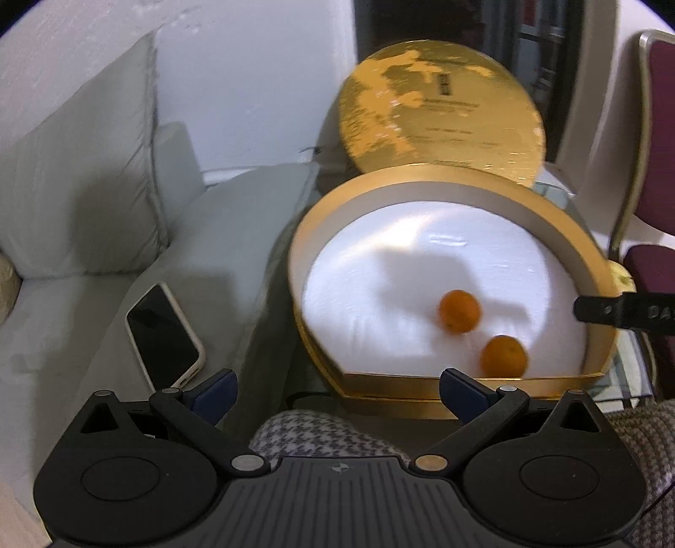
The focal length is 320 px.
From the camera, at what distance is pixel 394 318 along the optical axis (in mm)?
329

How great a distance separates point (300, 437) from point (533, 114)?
608mm

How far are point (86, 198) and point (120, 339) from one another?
1.061 feet

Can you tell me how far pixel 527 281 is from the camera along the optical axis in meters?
0.345

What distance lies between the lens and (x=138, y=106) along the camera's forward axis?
39.2 centimetres

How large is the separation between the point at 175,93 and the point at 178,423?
697 millimetres

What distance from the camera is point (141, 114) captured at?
15.82 inches

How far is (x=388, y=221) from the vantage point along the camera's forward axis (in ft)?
1.406

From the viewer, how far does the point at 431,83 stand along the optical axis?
0.432 meters

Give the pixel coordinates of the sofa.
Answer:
[85, 211]

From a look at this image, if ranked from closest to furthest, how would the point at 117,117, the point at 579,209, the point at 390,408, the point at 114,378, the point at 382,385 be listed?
the point at 382,385 → the point at 390,408 → the point at 114,378 → the point at 117,117 → the point at 579,209

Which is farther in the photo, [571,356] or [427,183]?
[427,183]

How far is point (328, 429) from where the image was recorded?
0.248 m

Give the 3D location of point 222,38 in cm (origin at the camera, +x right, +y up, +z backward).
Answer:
(-22.0, 47.4, -39.9)

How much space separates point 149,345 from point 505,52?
81.4cm

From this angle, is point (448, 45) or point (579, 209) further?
point (579, 209)

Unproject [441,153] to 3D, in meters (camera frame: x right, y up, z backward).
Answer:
(0.157, 0.225, -0.442)

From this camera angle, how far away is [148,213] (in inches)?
18.35
